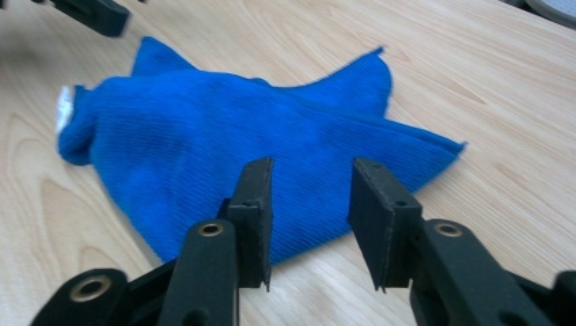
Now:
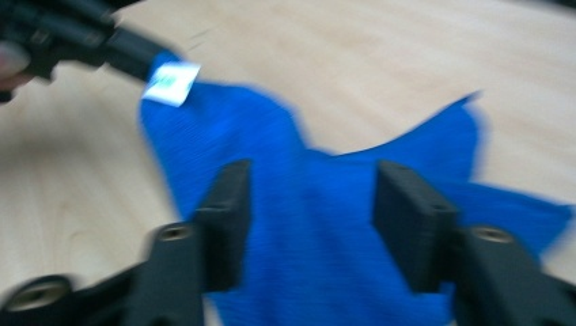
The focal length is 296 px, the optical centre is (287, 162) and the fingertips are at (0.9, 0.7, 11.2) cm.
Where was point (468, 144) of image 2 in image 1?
[379, 85]
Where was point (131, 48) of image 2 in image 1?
out of view
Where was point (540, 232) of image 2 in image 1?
[437, 163]
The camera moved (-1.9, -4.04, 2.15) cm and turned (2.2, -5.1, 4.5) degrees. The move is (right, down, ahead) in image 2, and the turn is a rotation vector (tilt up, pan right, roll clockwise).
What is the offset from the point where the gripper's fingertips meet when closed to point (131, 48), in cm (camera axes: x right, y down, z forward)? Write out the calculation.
Match in image 1: out of view, so can't triangulate
Depth ≈ 16.8 cm
Right of the camera = (x − centre x) × depth / focal length = (131 − 287) × 16.8 / 296 = -8.9 cm
Down from the camera = (y − centre y) × depth / focal length = (48 − 162) × 16.8 / 296 = -6.5 cm
From the fingertips = (right, down, depth) − fingertips = (-8.9, -6.5, 16.8) − (0.9, 0.7, 11.2) = (-9.8, -7.2, 5.6) cm
Between the fingers? no
